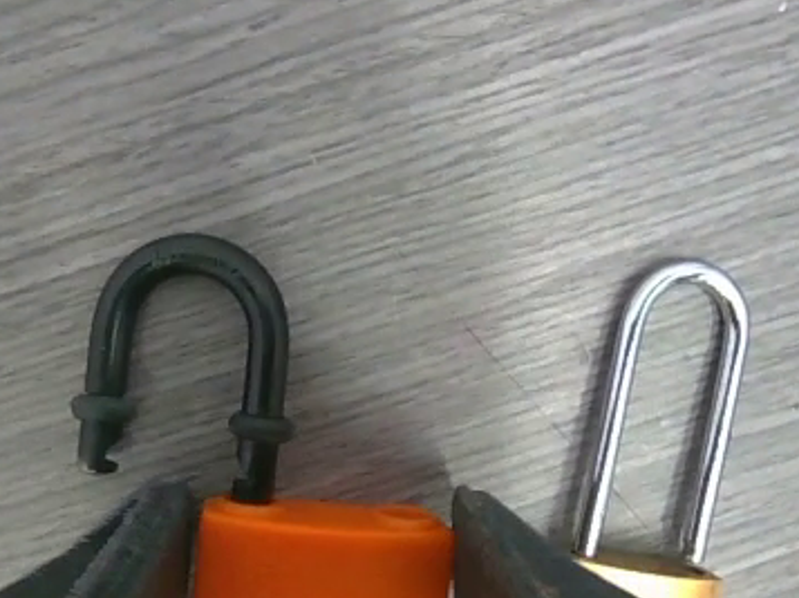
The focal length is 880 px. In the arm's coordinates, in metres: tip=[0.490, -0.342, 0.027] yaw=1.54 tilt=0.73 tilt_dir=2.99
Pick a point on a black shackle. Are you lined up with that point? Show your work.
Black shackle: at (260, 426)
Where the gripper would land if lowered straight down: (320, 504)
Offset right in the picture ≈ -0.010 m
Offset up in the picture ≈ 0.014 m
Picture right, in the arm's axes = (cos(yaw), sin(yaw)) = (cos(1.54), sin(1.54)) = (0.031, 1.000)
Picture up, in the arm's axes = (-sin(yaw), cos(yaw)) = (-1.000, 0.031)
Move = offset right × picture right + offset up × picture up = -0.010 × (0.031, 1.000) + 0.014 × (-1.000, 0.031) = (-0.014, -0.010) m
New position = tip + move = (0.490, -0.342) + (-0.014, -0.010) = (0.476, -0.352) m
Length of the move = √((-0.014)² + (-0.010)²) = 0.017 m
Lined up (within 0.02 m)? 0.017 < 0.02, so yes
